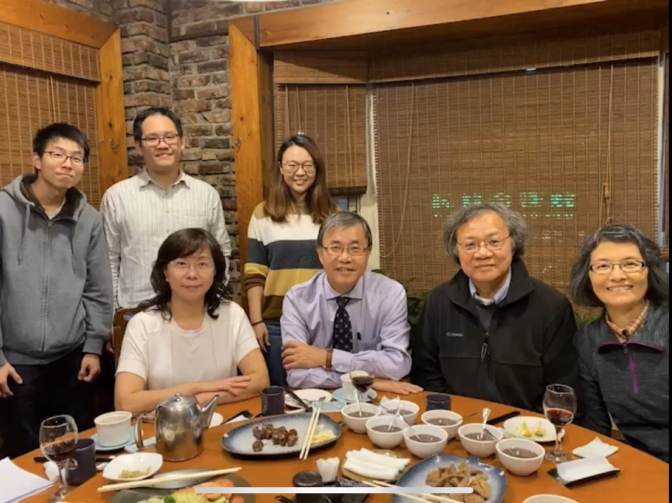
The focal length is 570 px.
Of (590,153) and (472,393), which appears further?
(590,153)

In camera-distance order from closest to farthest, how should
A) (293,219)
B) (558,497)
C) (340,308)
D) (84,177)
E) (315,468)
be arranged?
(558,497), (315,468), (340,308), (293,219), (84,177)

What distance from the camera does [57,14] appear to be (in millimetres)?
3240

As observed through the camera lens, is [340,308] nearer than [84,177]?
Yes

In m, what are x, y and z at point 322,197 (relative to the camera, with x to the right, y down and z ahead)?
(-0.07, -0.27, 2.86)

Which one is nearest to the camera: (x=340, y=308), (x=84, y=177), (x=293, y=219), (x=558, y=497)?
(x=558, y=497)

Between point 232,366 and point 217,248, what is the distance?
45cm

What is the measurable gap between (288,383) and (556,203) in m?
2.07

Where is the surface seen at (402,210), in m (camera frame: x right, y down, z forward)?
(0.44, -0.27, 3.75)

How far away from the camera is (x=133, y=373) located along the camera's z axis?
6.46ft

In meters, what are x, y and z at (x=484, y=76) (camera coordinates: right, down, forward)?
(0.90, -1.06, 3.46)

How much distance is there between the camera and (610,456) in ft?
4.83

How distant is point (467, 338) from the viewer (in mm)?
2145

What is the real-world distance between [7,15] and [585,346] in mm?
3180

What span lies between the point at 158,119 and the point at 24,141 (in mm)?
910

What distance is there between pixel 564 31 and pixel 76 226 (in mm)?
2792

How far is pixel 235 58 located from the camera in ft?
11.7

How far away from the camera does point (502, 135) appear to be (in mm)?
3467

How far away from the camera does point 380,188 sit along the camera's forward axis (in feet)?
12.5

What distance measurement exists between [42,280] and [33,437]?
0.70 m

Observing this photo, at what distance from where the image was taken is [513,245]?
2.14 metres

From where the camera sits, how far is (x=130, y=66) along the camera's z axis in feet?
12.0

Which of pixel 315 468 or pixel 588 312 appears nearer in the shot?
pixel 315 468
